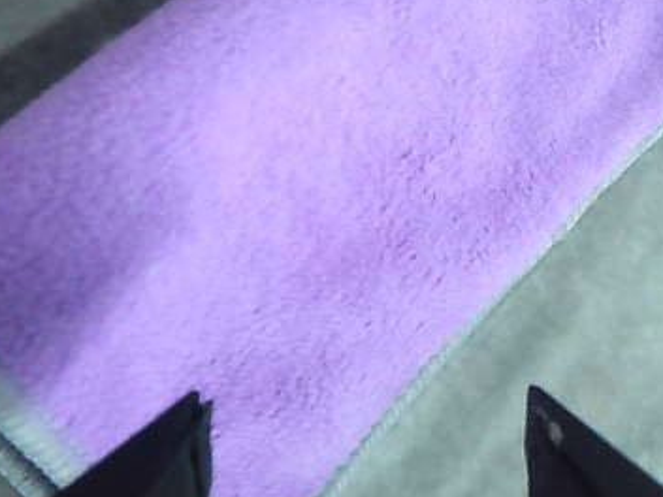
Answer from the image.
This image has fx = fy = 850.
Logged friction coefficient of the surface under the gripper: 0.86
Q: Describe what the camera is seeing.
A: A fuzzy purple cloth with a pale stitched edge lies on a grey-green surface, with two dark gripper tips at the bottom of the frame.
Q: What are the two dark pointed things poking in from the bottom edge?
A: The gripper's fingers
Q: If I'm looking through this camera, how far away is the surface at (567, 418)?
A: The surface at (567, 418) appears at a camera distance of 115 millimetres.
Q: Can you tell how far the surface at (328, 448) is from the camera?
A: The picture puts the surface at (328, 448) at a depth of 194 millimetres.
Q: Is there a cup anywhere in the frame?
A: No, there's no cup in view.
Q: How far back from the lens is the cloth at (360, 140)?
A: From the lens, the cloth at (360, 140) is about 185 millimetres away.
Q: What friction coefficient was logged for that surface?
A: 0.86
